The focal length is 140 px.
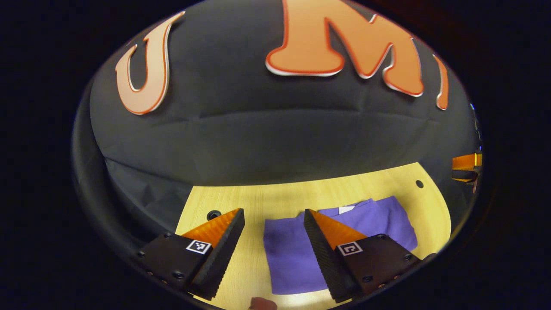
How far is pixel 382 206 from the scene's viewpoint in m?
0.32

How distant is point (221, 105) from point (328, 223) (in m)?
0.25

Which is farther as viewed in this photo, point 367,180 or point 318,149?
point 367,180

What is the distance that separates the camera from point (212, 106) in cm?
21.5

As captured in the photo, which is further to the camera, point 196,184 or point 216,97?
point 196,184

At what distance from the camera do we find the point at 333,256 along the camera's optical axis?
0.06 meters

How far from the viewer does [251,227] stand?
34.1 cm

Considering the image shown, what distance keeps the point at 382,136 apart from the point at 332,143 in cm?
15.9

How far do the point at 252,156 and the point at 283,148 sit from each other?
0.08 meters

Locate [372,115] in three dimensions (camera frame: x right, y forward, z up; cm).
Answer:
(21.8, 23.8, 10.9)

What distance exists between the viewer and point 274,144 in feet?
0.97

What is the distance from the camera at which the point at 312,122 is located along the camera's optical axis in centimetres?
25.6

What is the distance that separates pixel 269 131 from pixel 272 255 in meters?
0.34

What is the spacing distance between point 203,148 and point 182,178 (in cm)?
20.3

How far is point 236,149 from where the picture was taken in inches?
11.85

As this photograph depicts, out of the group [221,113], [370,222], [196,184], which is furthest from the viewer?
[196,184]

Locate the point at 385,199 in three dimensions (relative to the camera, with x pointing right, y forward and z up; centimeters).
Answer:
(37.8, 33.7, -16.3)

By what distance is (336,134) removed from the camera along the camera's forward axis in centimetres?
27.9

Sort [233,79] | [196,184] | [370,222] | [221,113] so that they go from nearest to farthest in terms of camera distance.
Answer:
[233,79] → [221,113] → [370,222] → [196,184]

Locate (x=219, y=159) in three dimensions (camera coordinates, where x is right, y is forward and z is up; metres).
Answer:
(-0.139, 0.324, -0.005)

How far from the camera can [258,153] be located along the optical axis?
0.31 metres

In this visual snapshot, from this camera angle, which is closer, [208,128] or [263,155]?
[208,128]

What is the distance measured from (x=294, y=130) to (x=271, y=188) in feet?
0.88
